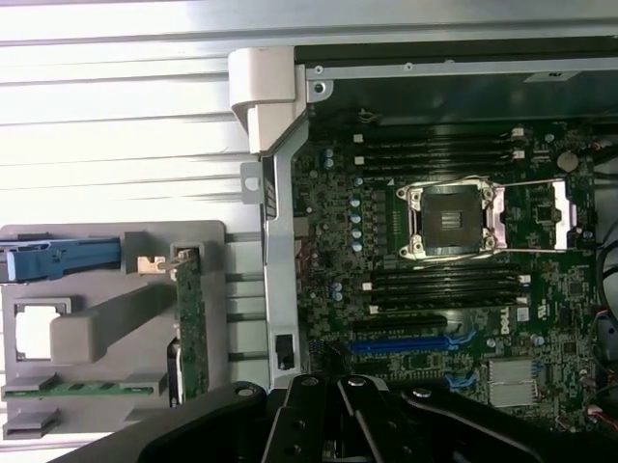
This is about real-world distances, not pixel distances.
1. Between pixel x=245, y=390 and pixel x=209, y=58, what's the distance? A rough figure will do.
35 cm.
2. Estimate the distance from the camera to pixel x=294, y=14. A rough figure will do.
37 cm.
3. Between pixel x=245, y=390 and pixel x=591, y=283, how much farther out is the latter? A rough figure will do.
26 cm.
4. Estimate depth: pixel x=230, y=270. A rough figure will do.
38 cm.
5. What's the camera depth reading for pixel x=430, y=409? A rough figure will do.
9 cm.
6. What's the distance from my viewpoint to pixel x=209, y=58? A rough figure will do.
37 cm.
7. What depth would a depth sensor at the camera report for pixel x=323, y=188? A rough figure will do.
36 cm.
